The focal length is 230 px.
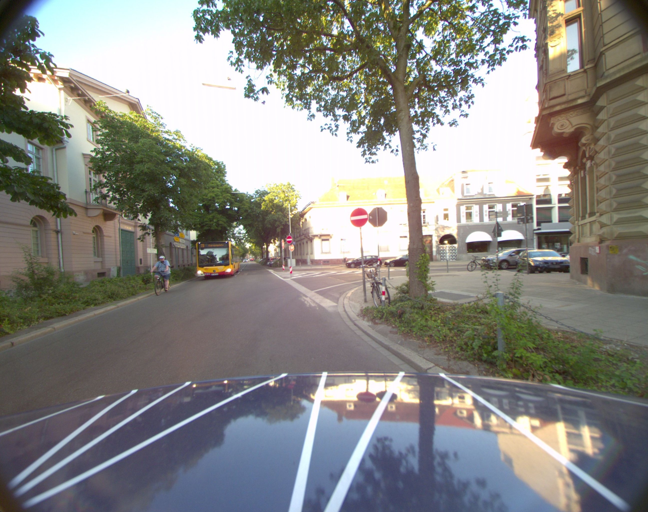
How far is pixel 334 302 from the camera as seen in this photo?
25.7ft

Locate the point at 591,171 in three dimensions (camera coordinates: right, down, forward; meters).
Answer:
(7.20, -2.35, 6.16)

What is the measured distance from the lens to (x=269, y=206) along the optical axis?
32.0 meters

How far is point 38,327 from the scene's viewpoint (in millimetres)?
5903

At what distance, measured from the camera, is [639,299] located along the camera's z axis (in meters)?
5.06

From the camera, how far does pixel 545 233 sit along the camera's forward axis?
2994cm

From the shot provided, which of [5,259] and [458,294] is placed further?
[5,259]

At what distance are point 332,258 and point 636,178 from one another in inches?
1097

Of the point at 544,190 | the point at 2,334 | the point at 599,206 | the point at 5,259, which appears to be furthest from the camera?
the point at 544,190

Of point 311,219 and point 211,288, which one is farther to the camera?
point 311,219

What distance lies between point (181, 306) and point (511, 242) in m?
41.2

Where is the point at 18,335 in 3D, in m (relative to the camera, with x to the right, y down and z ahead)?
(-7.12, 1.79, 5.29)

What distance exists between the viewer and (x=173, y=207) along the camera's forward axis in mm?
17006

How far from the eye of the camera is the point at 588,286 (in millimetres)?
6740

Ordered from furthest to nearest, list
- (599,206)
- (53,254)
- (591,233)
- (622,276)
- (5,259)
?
1. (53,254)
2. (5,259)
3. (591,233)
4. (599,206)
5. (622,276)

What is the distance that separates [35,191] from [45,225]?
40.9ft

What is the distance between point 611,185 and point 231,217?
33.2m

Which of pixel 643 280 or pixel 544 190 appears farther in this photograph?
pixel 544 190

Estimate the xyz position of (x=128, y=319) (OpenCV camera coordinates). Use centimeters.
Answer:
(-592, 184, 686)

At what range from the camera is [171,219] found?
14.1 metres

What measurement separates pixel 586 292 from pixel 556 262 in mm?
6839

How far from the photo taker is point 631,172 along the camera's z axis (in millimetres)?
5115

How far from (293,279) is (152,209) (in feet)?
31.8
